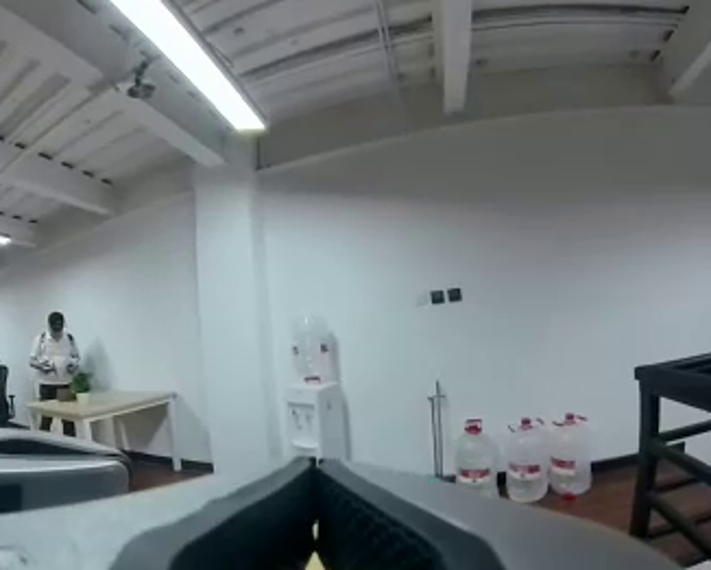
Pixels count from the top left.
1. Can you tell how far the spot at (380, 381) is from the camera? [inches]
Approximately 85.9 in
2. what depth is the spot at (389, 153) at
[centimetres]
Approximately 230.4 cm
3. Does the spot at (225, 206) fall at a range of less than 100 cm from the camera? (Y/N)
N
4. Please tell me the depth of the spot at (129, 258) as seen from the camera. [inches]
Approximately 105.3 in
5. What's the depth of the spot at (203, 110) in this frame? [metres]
Approximately 2.084 m
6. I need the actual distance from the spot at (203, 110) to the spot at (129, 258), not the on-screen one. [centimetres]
Approximately 158.3 cm
